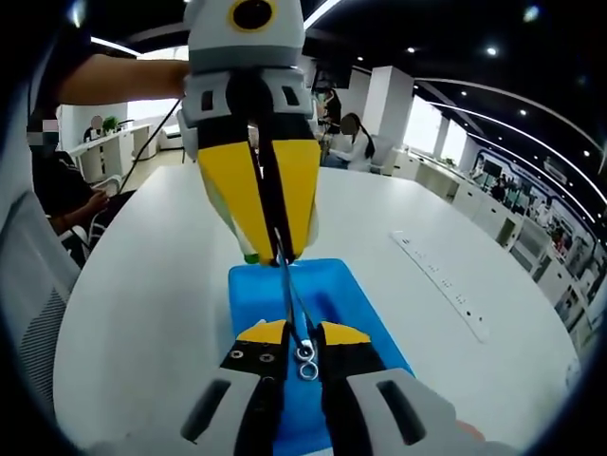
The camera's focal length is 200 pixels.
What's the depth to pixel 377,132?
(a) 3.436 meters (b) 5.569 meters
(a) 3.436 meters

I need the actual distance from pixel 190,328 to pixel 173,154, not the on-screen one.
(a) 8.029 meters (b) 4.278 meters (c) 28.279 meters (d) 15.068 meters
(b) 4.278 meters

How much farther than pixel 173,154 is pixel 430,139 from the camera?
(a) 0.344 meters (b) 0.203 meters (c) 0.985 meters (d) 0.582 meters
(c) 0.985 meters

How much distance separates the camera from pixel 358,228?
(a) 0.949 meters (b) 0.392 meters (c) 0.610 meters
(b) 0.392 meters

What distance separates pixel 190,328 from the camera?
(a) 0.164 meters (b) 0.502 meters (c) 0.287 meters (d) 0.878 meters
(a) 0.164 meters

Guess how far pixel 349,389 is from the lens.
(a) 0.026 meters (b) 0.050 meters
(b) 0.050 meters

If I'm looking through this camera, how far away is pixel 302,187?
(a) 0.077 meters (b) 0.052 meters (c) 0.115 meters
(a) 0.077 meters

Please determine how far apart pixel 302,187 and pixel 377,132 are.
(a) 4.141 meters (b) 2.245 meters (c) 7.639 meters
(a) 4.141 meters

